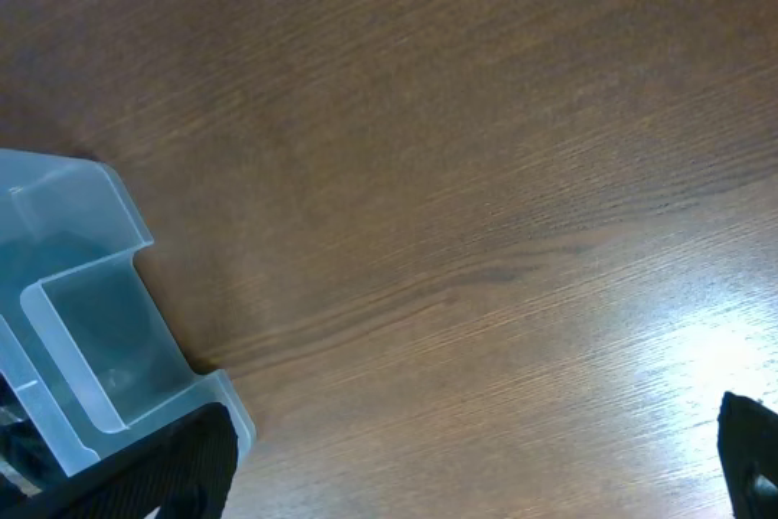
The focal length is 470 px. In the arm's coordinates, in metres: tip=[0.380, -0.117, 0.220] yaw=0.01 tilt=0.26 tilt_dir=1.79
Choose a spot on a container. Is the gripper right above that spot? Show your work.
Container: at (104, 382)
Spot straight below the gripper: (477, 251)
Gap right in the picture: about -0.212 m
Gap up in the picture: about -0.067 m
Picture right, in the arm's axes = (cos(yaw), sin(yaw)) = (cos(0.01), sin(0.01)) = (1.000, 0.010)
Picture up, in the arm's axes = (-sin(yaw), cos(yaw)) = (-0.010, 1.000)
Move = gap right * picture right + gap up * picture up = -0.212 * (1.000, 0.010) + (-0.067) * (-0.010, 1.000) = (-0.211, -0.069) m
Target = tip + move = (0.380, -0.117) + (-0.211, -0.069) = (0.169, -0.186) m
Length of the move = sqrt((-0.211)^2 + (-0.069)^2) = 0.222 m
Lined up (within 0.02 m)? 0.222 >= 0.02, so no
